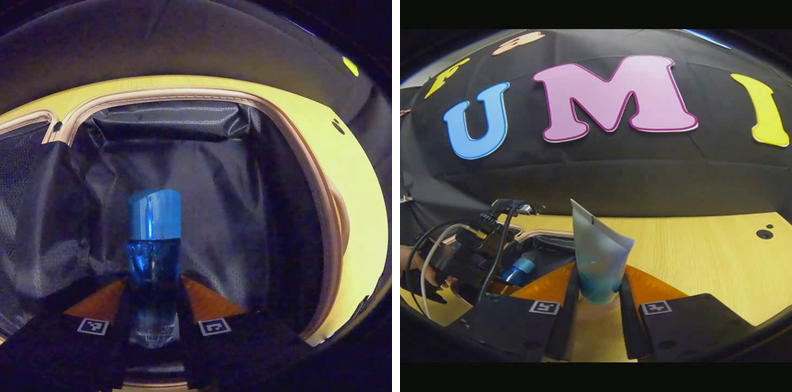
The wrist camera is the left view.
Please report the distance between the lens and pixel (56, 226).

0.096 metres

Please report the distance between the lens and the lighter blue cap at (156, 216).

0.110 metres

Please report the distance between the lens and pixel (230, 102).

0.189 metres

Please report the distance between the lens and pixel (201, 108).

0.184 metres

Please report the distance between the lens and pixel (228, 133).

0.213 metres

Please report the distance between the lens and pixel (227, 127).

0.205 metres

